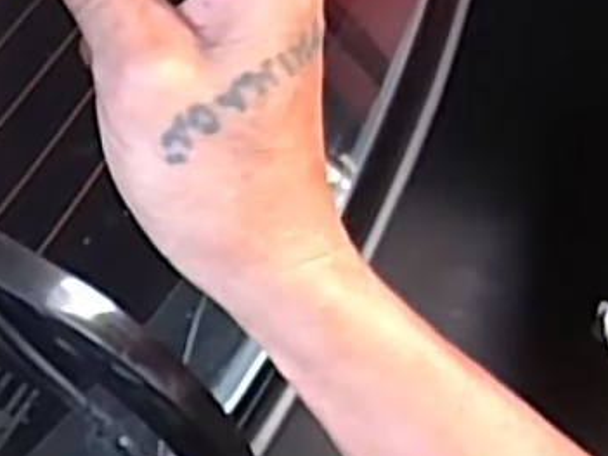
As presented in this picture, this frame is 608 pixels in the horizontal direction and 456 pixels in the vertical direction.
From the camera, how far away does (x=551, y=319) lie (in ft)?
4.745

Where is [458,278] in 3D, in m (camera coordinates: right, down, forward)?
(0.221, 0.072, 1.563)

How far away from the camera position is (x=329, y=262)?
32.0cm

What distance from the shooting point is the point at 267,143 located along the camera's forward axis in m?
0.301

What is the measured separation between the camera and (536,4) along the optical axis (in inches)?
57.02

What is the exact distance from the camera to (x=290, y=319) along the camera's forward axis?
12.48 inches

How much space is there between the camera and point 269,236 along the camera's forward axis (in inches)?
12.14

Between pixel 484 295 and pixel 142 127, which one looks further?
pixel 484 295

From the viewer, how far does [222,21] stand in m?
0.297

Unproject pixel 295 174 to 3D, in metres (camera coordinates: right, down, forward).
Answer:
(-0.002, -0.015, 0.310)

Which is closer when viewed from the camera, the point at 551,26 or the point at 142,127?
the point at 142,127

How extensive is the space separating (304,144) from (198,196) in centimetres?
3.3

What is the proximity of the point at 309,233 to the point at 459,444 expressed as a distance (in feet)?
0.251

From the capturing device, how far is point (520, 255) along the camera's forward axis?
1.497 metres

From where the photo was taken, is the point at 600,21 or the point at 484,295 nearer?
the point at 600,21

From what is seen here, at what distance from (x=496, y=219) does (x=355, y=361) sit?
1.239m

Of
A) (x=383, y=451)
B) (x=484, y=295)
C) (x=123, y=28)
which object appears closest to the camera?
(x=123, y=28)

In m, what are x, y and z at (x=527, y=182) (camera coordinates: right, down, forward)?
(0.308, -0.062, 1.493)

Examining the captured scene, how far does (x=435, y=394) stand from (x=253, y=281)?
0.208ft

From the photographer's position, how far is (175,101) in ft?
0.960

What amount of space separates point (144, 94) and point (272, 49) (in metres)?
0.036

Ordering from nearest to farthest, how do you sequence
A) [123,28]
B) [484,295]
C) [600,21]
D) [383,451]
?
[123,28] → [383,451] → [600,21] → [484,295]

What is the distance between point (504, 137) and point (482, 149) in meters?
0.039
